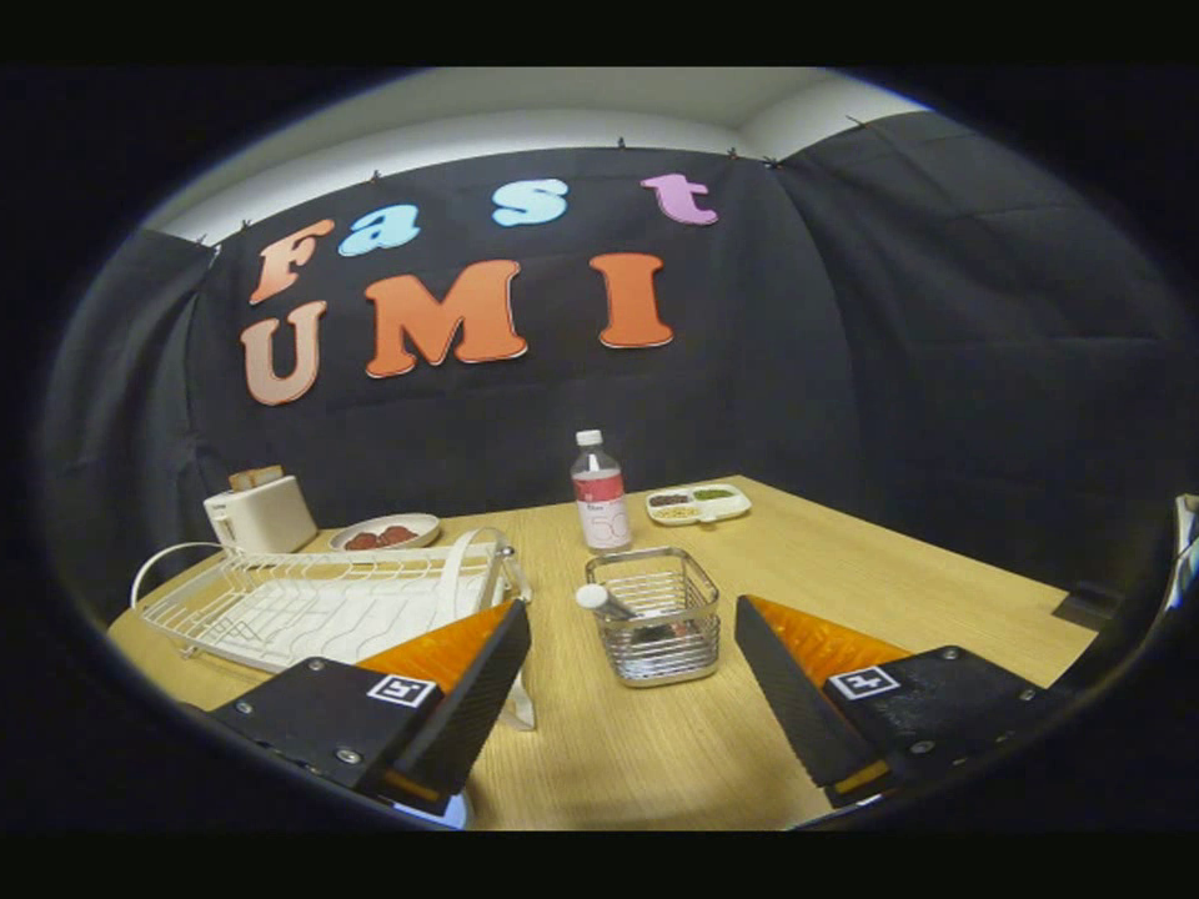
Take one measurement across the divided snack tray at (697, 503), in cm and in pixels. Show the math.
True span ≈ 15.5 cm
Edge pixels: (647, 512), (747, 498)
Span in the image = √((747 − 647)² + (512 − 498)²) = 101 px
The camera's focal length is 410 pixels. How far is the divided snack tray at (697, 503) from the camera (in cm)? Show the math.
Distance from the camera = focal length × true span ÷ span in the image = 410 × 15.5 ÷ 101 = 62.9 cm
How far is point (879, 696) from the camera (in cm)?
6.2
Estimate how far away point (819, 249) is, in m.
0.810
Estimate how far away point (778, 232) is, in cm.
77.9
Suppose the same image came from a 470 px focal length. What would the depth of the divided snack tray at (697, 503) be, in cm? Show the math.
Distance from the camera = focal length × true span ÷ span in the image = 470 × 15.5 ÷ 101 = 72.1 cm
